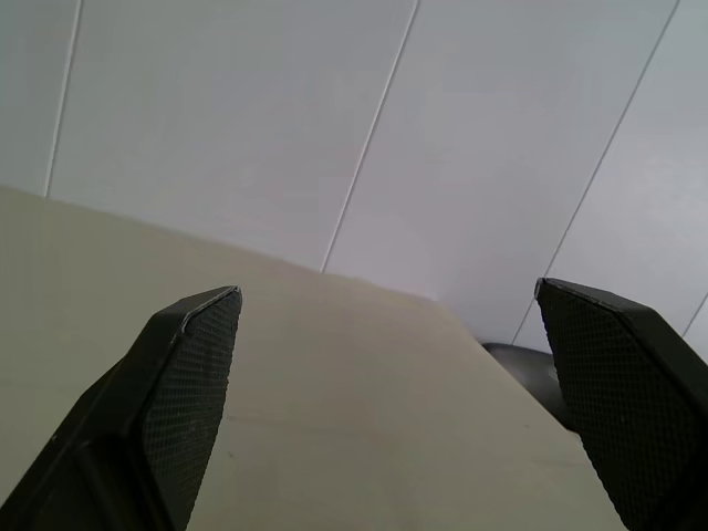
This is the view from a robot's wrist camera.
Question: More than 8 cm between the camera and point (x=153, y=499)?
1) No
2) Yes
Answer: 1) No

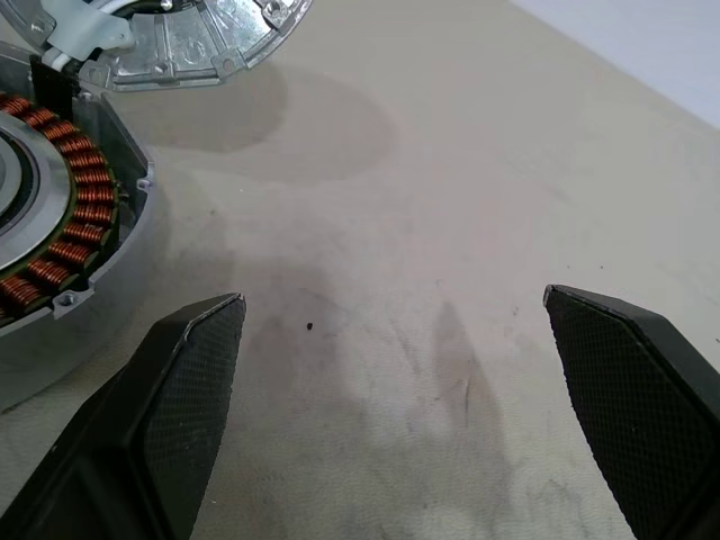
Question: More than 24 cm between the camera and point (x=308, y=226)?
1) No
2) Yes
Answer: 1) No

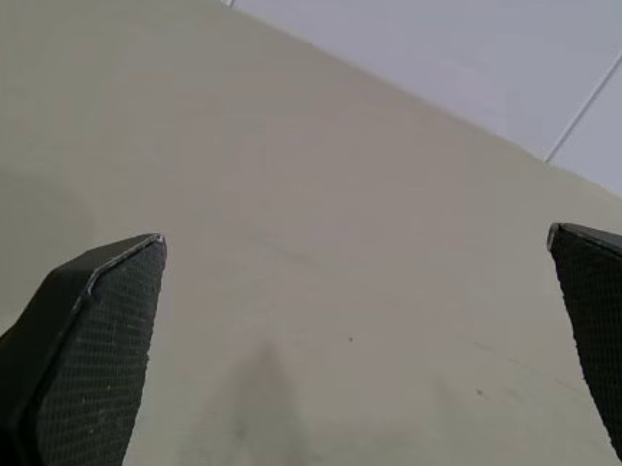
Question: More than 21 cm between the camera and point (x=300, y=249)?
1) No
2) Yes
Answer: 2) Yes

